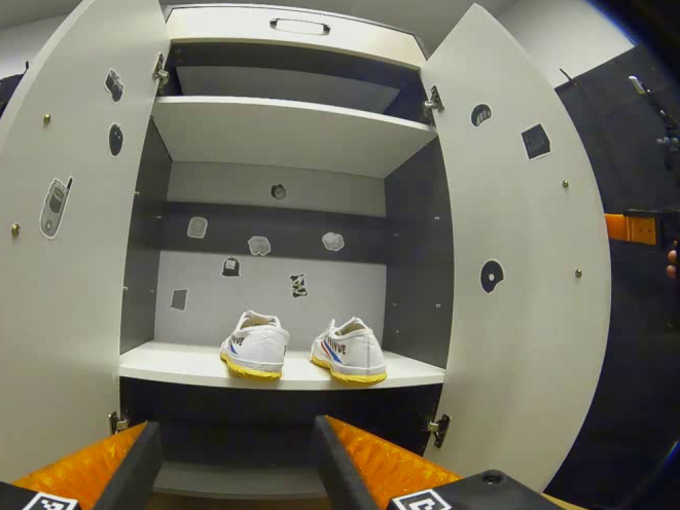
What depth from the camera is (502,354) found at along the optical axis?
1.169 feet

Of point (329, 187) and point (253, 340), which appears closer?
point (253, 340)

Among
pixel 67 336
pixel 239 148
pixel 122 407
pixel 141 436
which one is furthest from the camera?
pixel 239 148

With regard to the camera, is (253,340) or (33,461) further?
(253,340)

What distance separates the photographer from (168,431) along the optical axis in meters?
0.49

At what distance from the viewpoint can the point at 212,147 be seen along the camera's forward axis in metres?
0.58

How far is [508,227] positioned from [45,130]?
18.81 inches

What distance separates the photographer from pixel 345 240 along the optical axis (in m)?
0.74

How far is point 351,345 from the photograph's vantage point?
365 mm

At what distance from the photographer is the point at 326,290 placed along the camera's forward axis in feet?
2.33

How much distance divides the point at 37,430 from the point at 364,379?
0.33 meters

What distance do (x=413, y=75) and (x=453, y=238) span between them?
1.239 feet

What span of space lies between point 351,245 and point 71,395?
626 millimetres

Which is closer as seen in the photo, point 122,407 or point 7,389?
point 7,389

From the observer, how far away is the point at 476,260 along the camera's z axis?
0.44 metres

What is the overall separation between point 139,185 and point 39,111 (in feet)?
0.98

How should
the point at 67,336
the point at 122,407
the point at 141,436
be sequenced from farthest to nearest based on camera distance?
the point at 122,407 > the point at 67,336 > the point at 141,436

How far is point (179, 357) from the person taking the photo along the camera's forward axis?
44.5 cm

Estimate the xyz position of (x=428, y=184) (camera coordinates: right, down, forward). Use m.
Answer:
(0.169, -0.144, 0.584)

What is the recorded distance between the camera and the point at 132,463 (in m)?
0.08

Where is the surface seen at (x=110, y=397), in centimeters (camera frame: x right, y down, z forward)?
(-26.1, 19.7, 28.6)

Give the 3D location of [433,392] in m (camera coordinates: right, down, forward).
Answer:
(0.165, 0.236, 0.473)

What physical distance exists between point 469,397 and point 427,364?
0.473 ft
